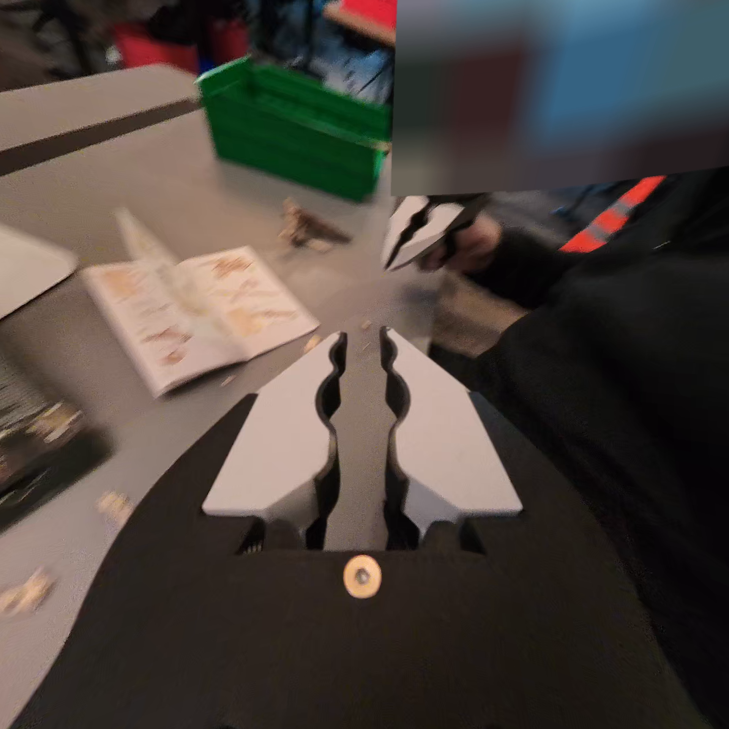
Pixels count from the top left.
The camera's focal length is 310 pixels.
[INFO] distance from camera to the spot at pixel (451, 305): 157.3 centimeters
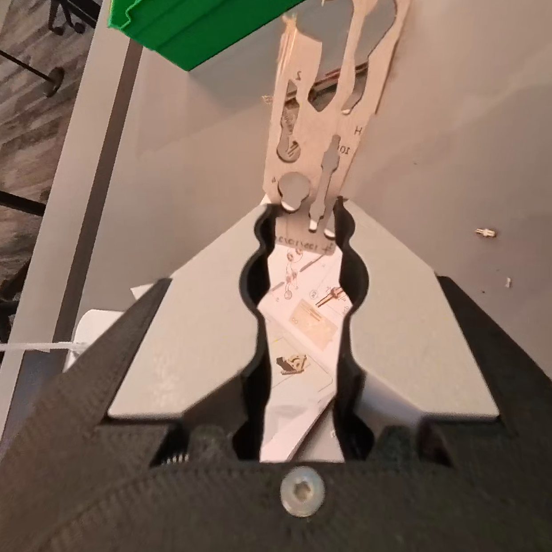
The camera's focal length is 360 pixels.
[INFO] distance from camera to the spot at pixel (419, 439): 6.4 centimeters
